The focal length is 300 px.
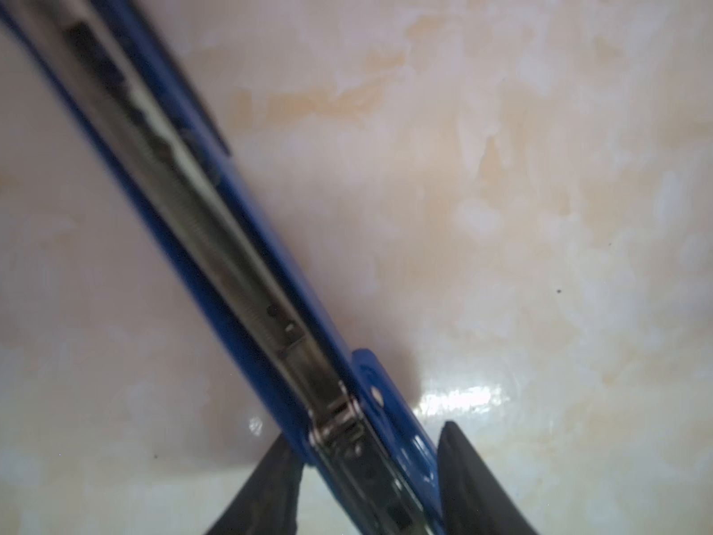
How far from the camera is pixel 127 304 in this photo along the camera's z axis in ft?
0.331

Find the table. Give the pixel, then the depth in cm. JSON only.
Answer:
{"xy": [554, 232], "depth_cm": 10.8}

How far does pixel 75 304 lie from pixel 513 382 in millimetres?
153

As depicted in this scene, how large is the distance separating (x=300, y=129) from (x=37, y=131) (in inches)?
3.08

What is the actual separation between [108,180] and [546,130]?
147mm

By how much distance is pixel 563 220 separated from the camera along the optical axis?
0.352 ft

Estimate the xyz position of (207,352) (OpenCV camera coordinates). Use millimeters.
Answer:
(-50, 27, 104)

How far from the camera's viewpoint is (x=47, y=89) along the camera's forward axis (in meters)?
0.094

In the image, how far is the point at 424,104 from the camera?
0.330 ft

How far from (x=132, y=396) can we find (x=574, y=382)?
0.528 ft

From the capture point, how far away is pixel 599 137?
10.5 centimetres

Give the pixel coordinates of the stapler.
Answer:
(249, 259)

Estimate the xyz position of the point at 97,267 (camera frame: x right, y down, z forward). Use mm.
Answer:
(-82, 0, 99)

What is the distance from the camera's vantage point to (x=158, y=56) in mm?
94

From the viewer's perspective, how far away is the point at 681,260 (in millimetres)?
112

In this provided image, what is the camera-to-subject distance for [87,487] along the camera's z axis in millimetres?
106
